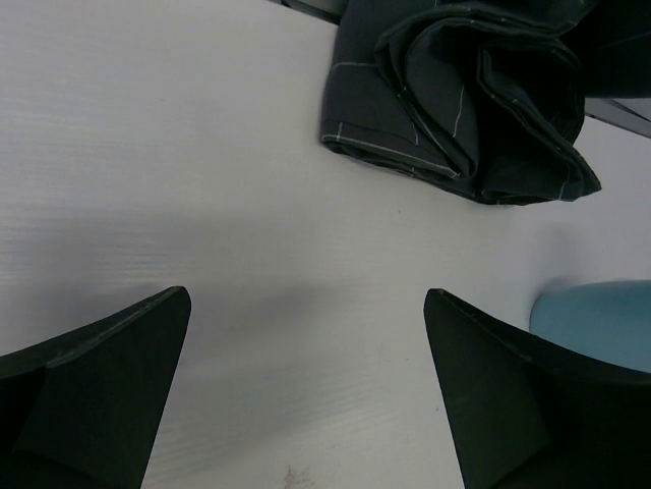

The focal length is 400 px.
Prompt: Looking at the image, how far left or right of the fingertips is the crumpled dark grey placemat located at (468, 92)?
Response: right 96 millimeters

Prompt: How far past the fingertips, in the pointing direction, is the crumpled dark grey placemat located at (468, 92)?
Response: 149 millimeters

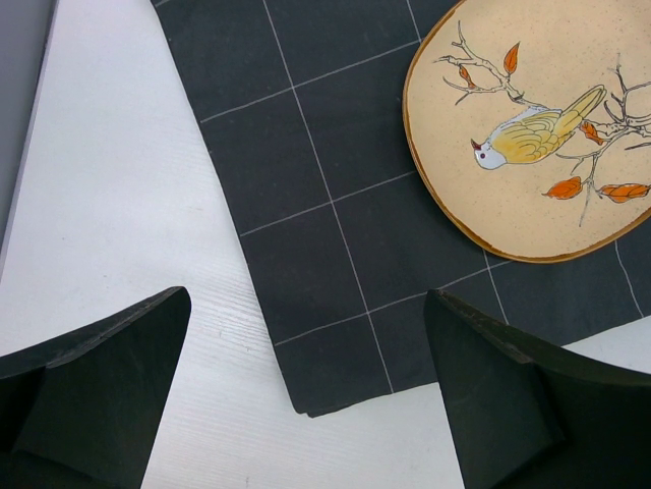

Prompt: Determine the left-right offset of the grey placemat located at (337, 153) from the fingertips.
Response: right 17 millimeters

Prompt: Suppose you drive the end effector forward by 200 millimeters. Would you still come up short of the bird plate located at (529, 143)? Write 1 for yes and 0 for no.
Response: 0

